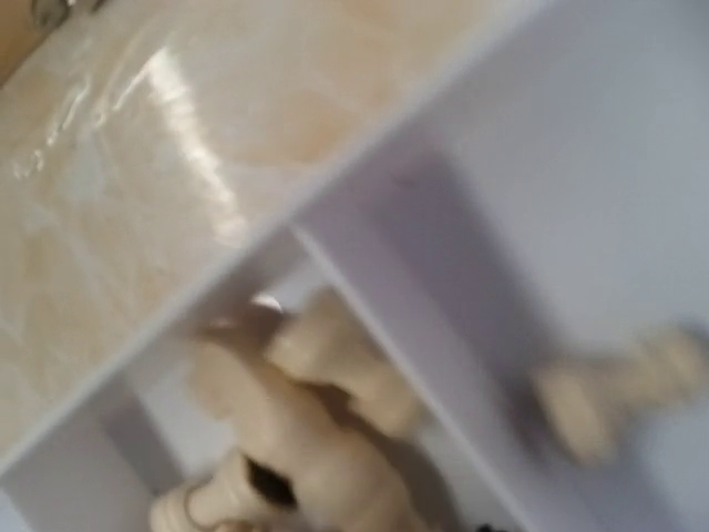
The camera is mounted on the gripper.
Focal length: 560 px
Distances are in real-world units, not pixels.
[request] I'd like to know the distance between the spot at pixel 279,443 and the spot at pixel 448,29.
[reply] 0.077 metres
[request] how far between the spot at pixel 409,234 and the spot at pixel 676,502
[reply] 0.070 metres
[request] Could you work out the distance between the spot at pixel 496,143 and the spot at pixel 423,498?
[reply] 0.067 metres
[request] please estimate depth for the spot at pixel 279,443
[reply] 0.090 metres
